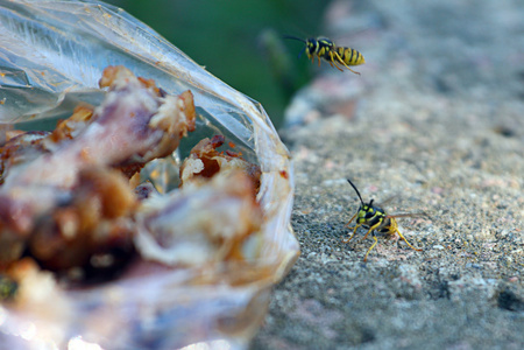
Straight-line distance, the flying wasp at pixel (331, 53) to the spot at (51, 148)?
Answer: roughly 7.7 cm
Need the closer of the flying wasp at pixel (331, 53) and the spot at (66, 240) to the camera.
Answer: the spot at (66, 240)
Which is nearest the camera out of the spot at (418, 275) and the spot at (337, 188)?
Answer: the spot at (418, 275)
Please compute the straight-line distance between the spot at (66, 240) and the spot at (418, 275).
Answer: roughly 6.4 cm
What's the camera depth reading for the spot at (51, 148)?
Answer: roughly 13.9 cm
